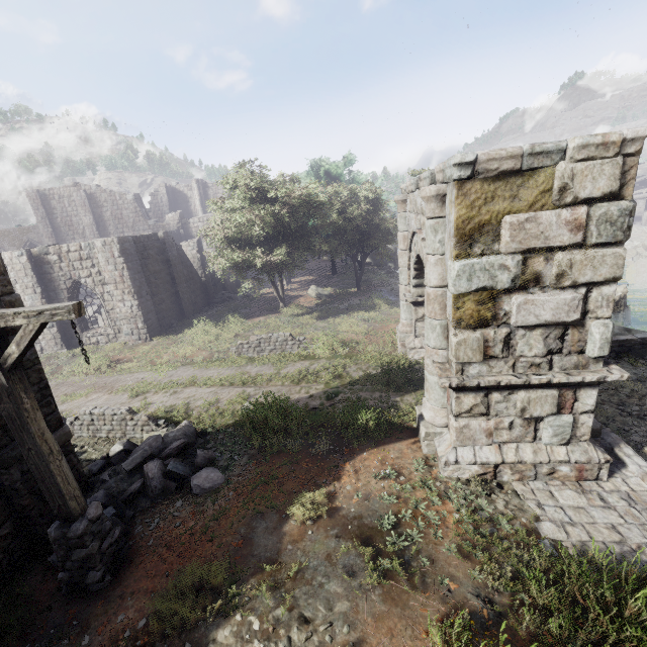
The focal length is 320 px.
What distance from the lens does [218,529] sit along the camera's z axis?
240 inches

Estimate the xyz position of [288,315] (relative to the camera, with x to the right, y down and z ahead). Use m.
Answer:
(-2.15, -0.47, 19.91)

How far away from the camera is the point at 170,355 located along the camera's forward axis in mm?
15992

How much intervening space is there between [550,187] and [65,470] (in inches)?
340

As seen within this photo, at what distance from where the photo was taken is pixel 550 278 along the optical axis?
5.28 metres

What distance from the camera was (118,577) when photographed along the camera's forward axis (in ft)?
18.0

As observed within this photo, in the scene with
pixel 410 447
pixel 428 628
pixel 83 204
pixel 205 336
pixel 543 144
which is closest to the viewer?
pixel 428 628

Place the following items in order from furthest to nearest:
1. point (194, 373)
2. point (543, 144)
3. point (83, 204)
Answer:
point (83, 204) > point (194, 373) > point (543, 144)

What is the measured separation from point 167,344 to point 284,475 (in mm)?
13154

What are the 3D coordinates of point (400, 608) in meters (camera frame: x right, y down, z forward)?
(1.06, 3.91, 4.44)

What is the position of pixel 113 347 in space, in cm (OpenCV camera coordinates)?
(-1164, 132, 1795)

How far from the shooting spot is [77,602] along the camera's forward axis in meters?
5.18

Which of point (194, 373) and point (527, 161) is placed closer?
point (527, 161)

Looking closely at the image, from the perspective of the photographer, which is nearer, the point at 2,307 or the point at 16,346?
the point at 16,346

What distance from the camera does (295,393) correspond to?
34.2 ft

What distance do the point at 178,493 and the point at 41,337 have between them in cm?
1725

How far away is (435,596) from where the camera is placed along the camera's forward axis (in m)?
4.55

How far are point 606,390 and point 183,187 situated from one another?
4772 cm

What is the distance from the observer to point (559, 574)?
471cm

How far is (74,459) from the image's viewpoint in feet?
23.5

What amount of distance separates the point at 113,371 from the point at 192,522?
11.3 meters

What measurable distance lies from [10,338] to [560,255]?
9662 millimetres

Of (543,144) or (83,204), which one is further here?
(83,204)
